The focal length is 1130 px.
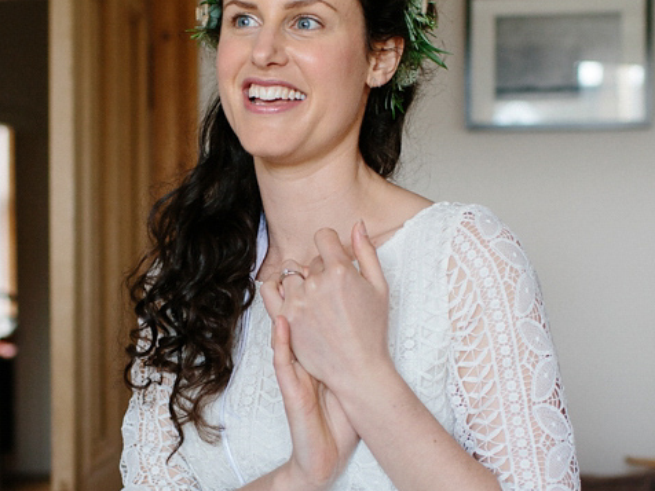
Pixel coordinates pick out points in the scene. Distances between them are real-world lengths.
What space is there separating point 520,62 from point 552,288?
0.59 meters

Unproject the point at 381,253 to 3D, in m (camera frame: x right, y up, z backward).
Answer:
(0.06, -0.01, -1.18)

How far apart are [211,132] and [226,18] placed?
22cm

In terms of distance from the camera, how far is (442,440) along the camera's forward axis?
3.26ft

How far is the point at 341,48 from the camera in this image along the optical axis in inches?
45.6

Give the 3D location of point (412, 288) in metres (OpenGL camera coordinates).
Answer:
(0.08, -0.04, -1.14)

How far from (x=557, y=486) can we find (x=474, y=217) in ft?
0.91

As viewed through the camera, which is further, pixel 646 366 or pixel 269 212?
pixel 646 366

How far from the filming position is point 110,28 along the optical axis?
2.64 metres

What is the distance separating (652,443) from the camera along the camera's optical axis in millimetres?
2954

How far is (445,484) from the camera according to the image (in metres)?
0.98

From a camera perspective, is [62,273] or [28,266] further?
[28,266]

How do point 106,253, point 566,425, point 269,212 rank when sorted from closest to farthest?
point 566,425 < point 269,212 < point 106,253

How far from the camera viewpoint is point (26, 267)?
24.4 ft

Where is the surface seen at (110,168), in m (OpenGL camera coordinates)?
(-0.51, 0.18, -2.63)

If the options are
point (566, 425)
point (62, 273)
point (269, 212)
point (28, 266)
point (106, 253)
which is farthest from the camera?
point (28, 266)

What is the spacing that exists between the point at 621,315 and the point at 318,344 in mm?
2112

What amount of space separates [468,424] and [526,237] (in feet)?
6.40

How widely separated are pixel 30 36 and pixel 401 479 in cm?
684

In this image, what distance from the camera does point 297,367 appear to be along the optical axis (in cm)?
103

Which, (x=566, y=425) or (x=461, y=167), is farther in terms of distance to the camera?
(x=461, y=167)

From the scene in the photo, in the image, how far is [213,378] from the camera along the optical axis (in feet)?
3.98

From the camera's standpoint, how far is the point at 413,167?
2.89 m
